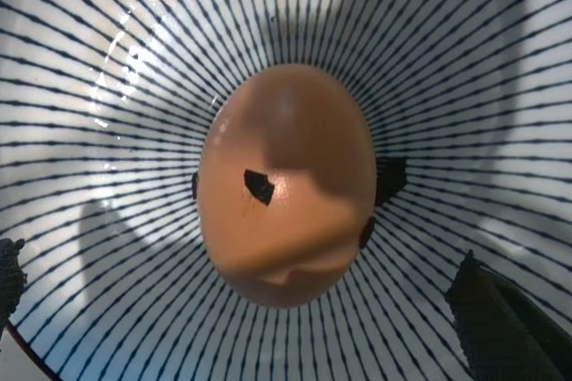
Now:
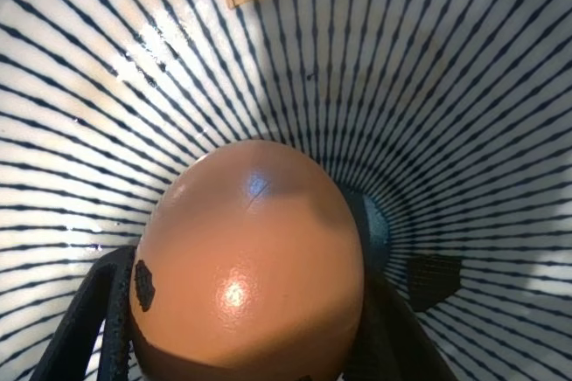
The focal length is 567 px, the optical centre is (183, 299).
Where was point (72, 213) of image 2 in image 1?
[92, 146]
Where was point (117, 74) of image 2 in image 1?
[123, 29]
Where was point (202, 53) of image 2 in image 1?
[188, 8]
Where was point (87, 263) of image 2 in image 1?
[107, 187]
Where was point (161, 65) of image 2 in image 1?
[157, 20]
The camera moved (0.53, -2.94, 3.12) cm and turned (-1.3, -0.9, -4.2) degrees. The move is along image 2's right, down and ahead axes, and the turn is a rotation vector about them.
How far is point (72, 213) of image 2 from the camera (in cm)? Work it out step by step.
In image 1: (92, 146)
Lens distortion: small
Without the rotation = (92, 146) rotated by (1.3, 0.9, 4.2) degrees = (113, 127)
Shift in y = 127 - 213 = -86 px
Pixels from centre = 127 - 299 = -172 px
Depth = (focal length · move down - pixels from centre · move ahead) / shift = (567 · (-2.94) - (-172) · 3.12) / (-86) = (-1666.98 - (-536.64)) / (-86) = -1130.34 / (-86) = 13.1 cm
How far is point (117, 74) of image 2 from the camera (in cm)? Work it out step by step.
In image 1: (123, 29)
Lens distortion: small
Without the rotation = (123, 29) rotated by (1.3, 0.9, 4.2) degrees = (152, 10)
Shift in y = 10 - 74 = -64 px
Pixels from centre = 10 - 299 = -289 px
Depth = (focal length · move down - pixels from centre · move ahead) / shift = (567 · (-2.94) - (-289) · 3.12) / (-64) = (-1666.98 - (-901.68)) / (-64) = -765.3 / (-64) = 12.0 cm
